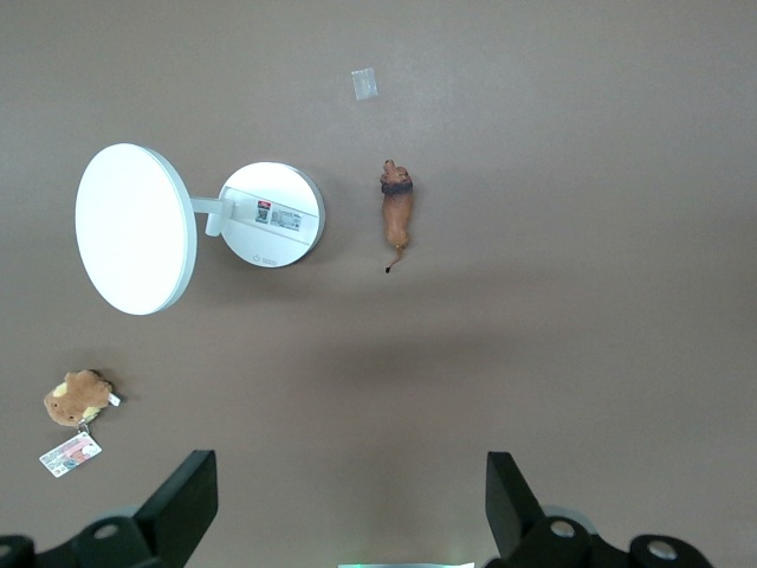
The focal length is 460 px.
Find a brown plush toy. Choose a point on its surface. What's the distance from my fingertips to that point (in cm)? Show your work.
Where the fingertips would meet: pixel (353, 462), depth ≈ 16.4 cm
Brown plush toy: pixel (75, 402), depth ≈ 59.1 cm
Forward = object depth − fingertip depth = 59.1 − 16.4 = 42.7 cm
Right of the fingertips ≈ -38.9 cm
Down from the fingertips ≈ 8.6 cm
Distance = √(forward² + right² + down²) = √(42.7² + (-38.9)² + 8.6²) = 58.4 cm
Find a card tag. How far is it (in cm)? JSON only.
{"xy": [79, 449], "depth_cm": 63.9}
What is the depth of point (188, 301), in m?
0.58
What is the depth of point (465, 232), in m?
0.54
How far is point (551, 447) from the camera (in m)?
0.60
